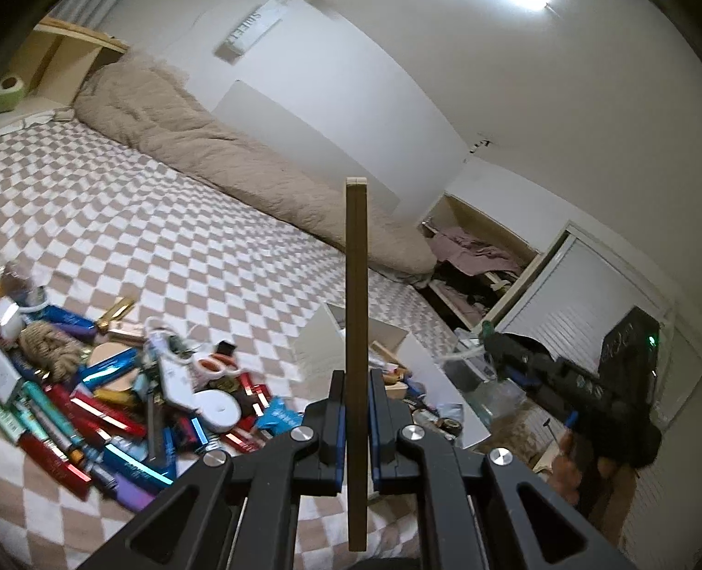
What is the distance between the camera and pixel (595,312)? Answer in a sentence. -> I'd say 0.882 meters.
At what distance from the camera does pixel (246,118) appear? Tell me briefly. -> Depth: 1.061 meters.
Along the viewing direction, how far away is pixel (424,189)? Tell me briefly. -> About 1.672 meters.
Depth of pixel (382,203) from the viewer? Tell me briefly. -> Close to 1.615 meters.
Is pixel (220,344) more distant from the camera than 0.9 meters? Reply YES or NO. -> NO
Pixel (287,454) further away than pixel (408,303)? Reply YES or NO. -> NO
